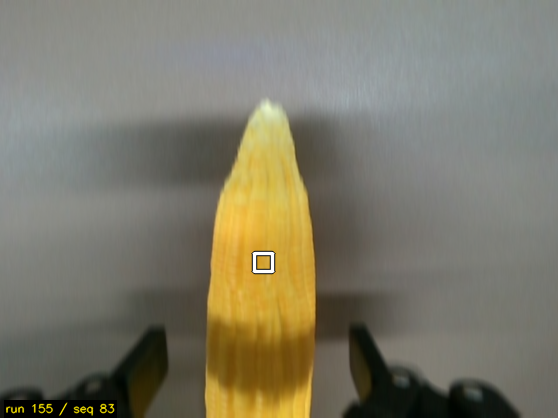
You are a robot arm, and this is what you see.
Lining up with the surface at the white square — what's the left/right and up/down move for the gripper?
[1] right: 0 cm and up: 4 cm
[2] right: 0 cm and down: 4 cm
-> [1]
